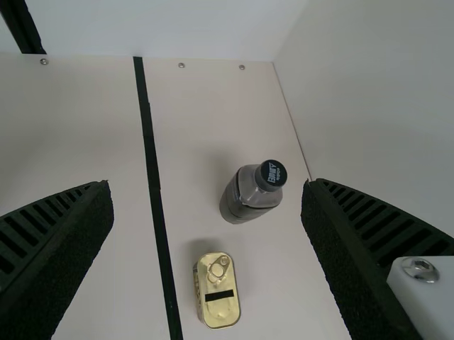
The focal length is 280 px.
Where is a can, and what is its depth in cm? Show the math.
Position in the image: (215, 281)
Edges: (195, 293), (236, 287)
Span in pixels = √((236 - 195)² + (293 - 287)²) = 41 px
Physical span ≈ 6.0 cm
Distance = focal length · physical span / span in pixels = 280 · 6.0 / 41 = 41.0 cm
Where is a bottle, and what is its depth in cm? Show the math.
Position in the image: (252, 193)
Edges: (242, 167), (263, 213)
Span in pixels = √((263 - 242)² + (213 - 167)²) = 51 px
Physical span ≈ 7.3 cm
Distance = focal length · physical span / span in pixels = 280 · 7.3 / 51 = 40.1 cm
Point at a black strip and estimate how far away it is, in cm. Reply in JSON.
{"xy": [15, 12], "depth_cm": 43.8}
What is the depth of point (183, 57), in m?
0.60
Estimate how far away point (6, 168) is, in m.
0.42
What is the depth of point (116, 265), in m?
0.41
